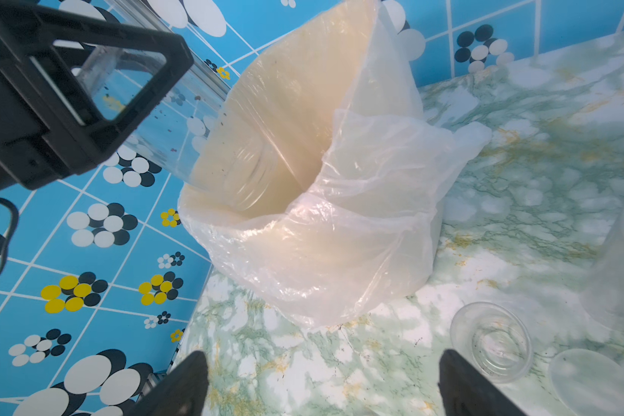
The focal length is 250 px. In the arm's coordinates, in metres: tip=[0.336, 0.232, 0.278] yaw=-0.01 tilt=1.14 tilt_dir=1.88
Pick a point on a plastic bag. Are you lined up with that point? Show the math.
Plastic bag: pixel (331, 247)
Spot straight below the gripper: (451, 387)
Gap right in the image: about -0.009 m
Gap up in the image: about 0.061 m
Image right, in the arm's axes = (cos(yaw), sin(yaw)) = (cos(-0.01), sin(-0.01)) = (1.000, -0.010)
Image up, in the arm's axes = (-sin(yaw), cos(yaw)) = (0.010, 1.000)
Move = gap right * image right + gap up * image up = -0.009 * (1.000, -0.010) + 0.061 * (0.010, 1.000) = (-0.008, 0.061) m
Target = tip + move = (0.336, 0.232) + (-0.008, 0.061) = (0.328, 0.293) m
Length of the move = sqrt((-0.008)^2 + 0.061^2) = 0.062 m
Lined up (within 0.02 m)? 0.062 >= 0.02, so no
